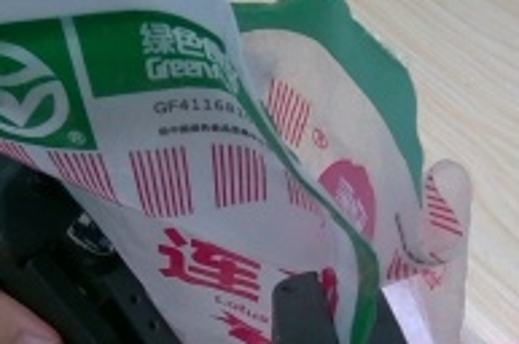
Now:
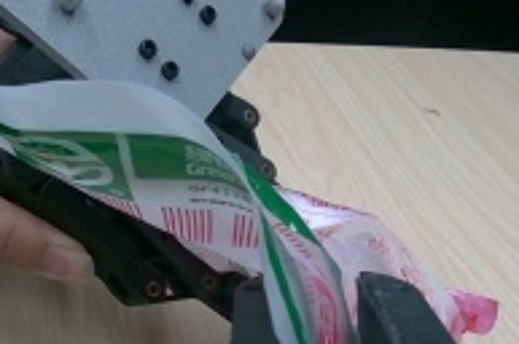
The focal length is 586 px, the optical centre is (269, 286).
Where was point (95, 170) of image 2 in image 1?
moved
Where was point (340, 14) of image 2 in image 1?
out of view
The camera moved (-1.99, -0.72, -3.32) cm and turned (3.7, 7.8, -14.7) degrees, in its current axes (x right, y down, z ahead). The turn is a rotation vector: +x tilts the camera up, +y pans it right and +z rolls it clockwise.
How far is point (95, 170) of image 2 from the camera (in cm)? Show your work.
Same point in image 1: it moved, so can't triangulate
Depth ≈ 10.0 cm
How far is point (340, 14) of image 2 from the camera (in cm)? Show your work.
Same point in image 1: out of view, so can't triangulate
Depth ≈ 136.2 cm
